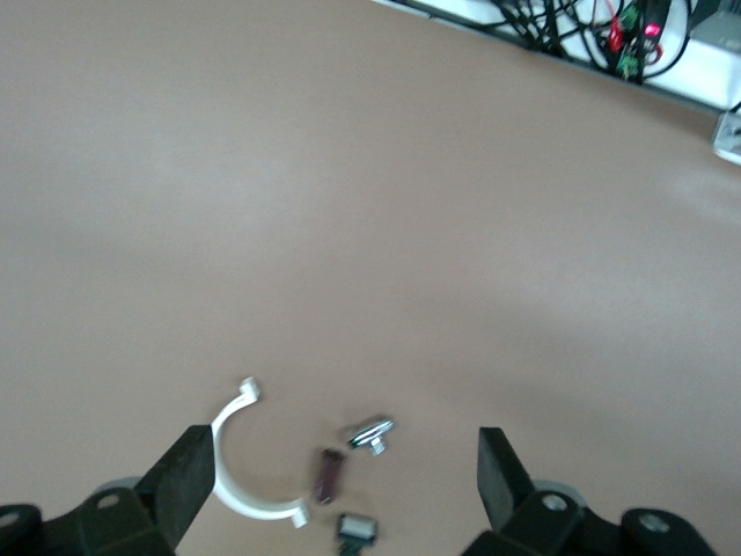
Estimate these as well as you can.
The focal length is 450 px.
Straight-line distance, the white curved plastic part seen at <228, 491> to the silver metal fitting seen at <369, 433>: 19.7 cm.
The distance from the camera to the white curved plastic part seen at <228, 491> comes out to 56.8 cm.
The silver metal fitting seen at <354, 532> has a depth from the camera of 56.2 cm.
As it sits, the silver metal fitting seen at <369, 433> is 2.1 cm tall.
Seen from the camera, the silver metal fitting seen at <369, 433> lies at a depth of 55.8 cm.
